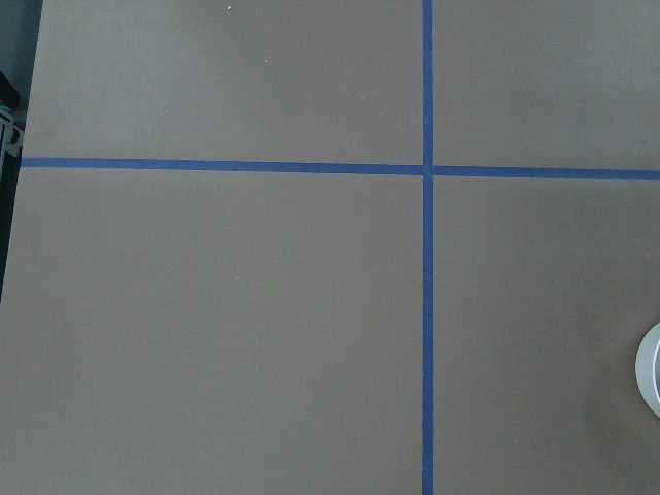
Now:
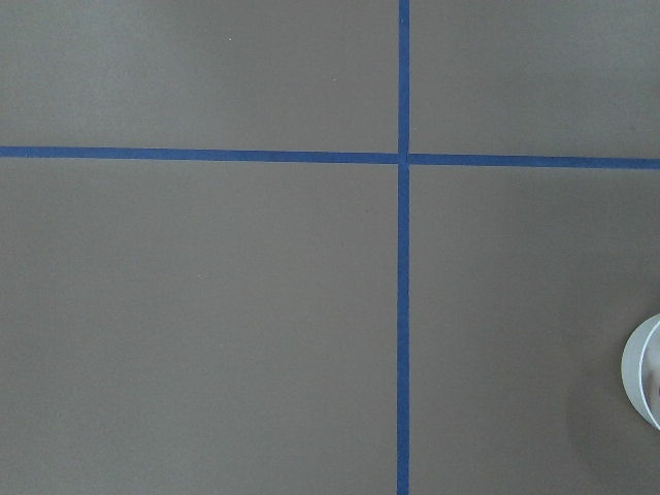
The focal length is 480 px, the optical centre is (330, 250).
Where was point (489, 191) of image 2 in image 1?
[508, 200]
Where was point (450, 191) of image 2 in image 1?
[471, 200]
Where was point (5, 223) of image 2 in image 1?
[58, 227]
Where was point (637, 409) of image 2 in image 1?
[653, 410]
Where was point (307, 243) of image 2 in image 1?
[337, 248]
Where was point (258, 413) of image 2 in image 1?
[291, 407]
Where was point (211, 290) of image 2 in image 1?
[248, 291]
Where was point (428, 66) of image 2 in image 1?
[450, 85]
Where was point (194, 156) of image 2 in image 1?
[232, 167]
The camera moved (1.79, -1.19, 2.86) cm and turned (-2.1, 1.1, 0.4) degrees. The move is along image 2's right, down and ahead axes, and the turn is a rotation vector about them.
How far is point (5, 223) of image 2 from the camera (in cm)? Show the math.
Same point in image 1: (58, 227)
Lens distortion: small
With the camera's turn undone = (58, 227) rotated by (2.1, -1.1, -0.4) degrees = (45, 211)
Parallax in x = 45 - 5 = 40 px
Pixels from centre = 45 - 330 = -285 px
Depth = (focal length * move right - pixels from centre * move ahead) / parallax = (480 * 1.79 - (-285) * 2.86) / 40 = (859.2 - (-815.1)) / 40 = 1674.3 / 40 = 41.9 cm
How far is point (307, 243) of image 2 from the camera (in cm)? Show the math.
Same point in image 1: (337, 248)
Lens distortion: small
With the camera's turn undone = (337, 248) rotated by (2.1, -1.1, -0.4) degrees = (328, 230)
Parallax in x = 328 - 307 = 21 px
Pixels from centre = 328 - 330 = -2 px
Depth = (focal length * move right - pixels from centre * move ahead) / parallax = (480 * 1.79 - (-2) * 2.86) / 21 = (859.2 - (-5.72)) / 21 = 864.92 / 21 = 41.2 cm
